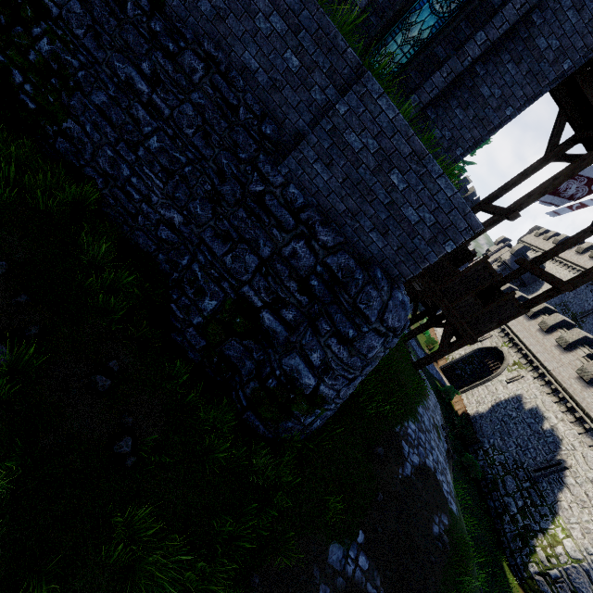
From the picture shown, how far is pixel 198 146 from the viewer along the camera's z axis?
5930 millimetres

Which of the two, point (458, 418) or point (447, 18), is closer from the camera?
point (447, 18)

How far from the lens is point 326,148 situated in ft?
18.4

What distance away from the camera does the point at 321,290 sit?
246 inches

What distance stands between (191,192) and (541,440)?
27.8m

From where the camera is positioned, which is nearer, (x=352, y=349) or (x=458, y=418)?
(x=352, y=349)

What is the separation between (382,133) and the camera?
17.4 ft

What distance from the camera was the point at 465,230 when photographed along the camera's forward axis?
18.3ft

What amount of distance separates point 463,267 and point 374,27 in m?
55.9

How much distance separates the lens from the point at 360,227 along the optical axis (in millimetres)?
5988

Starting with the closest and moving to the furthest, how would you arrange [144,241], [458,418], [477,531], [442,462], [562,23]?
[144,241] → [562,23] → [442,462] → [477,531] → [458,418]

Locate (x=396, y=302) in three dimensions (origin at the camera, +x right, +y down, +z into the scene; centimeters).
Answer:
(205, 12, 611)

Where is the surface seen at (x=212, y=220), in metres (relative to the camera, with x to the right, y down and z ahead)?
(-1.79, -1.63, 6.33)

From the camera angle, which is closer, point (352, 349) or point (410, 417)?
point (352, 349)

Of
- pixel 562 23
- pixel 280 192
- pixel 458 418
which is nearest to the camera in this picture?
pixel 280 192

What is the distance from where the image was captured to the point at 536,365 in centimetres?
2581

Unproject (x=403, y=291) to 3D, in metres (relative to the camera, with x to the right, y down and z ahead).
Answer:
(2.37, -0.11, 6.56)

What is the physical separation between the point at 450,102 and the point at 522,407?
25.5 meters

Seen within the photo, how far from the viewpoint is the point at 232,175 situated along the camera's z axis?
19.8ft

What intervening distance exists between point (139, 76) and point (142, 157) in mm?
1442

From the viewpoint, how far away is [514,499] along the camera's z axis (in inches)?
771

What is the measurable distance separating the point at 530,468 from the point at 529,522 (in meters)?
3.40

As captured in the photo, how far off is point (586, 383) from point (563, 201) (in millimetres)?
16820
